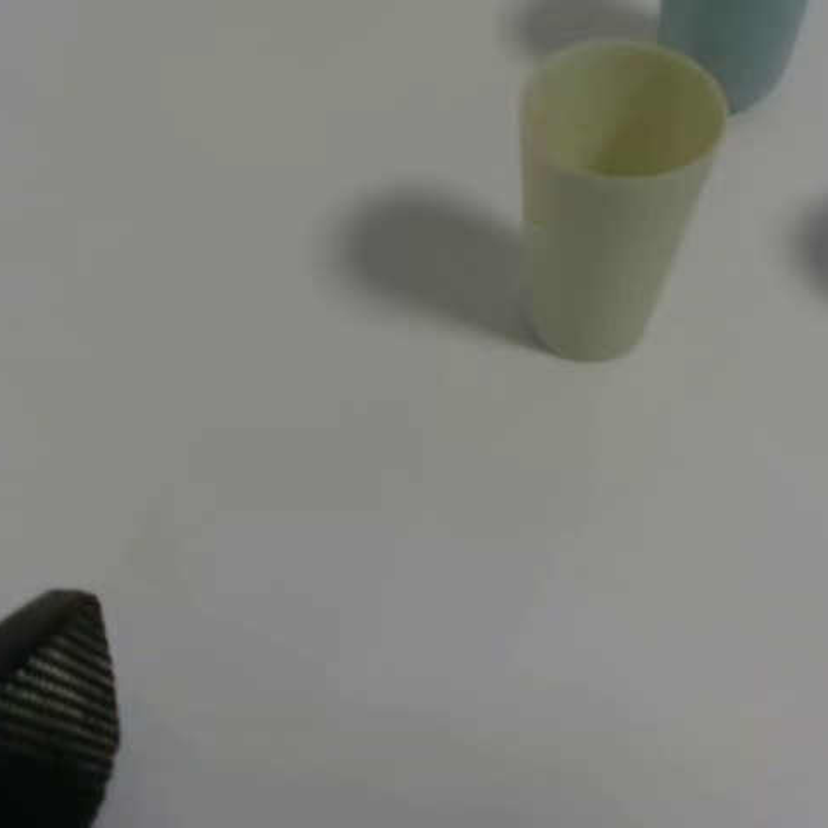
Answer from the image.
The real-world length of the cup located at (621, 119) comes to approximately 103 mm.
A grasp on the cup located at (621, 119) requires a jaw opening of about 52 mm.
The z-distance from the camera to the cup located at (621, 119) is 329 mm.
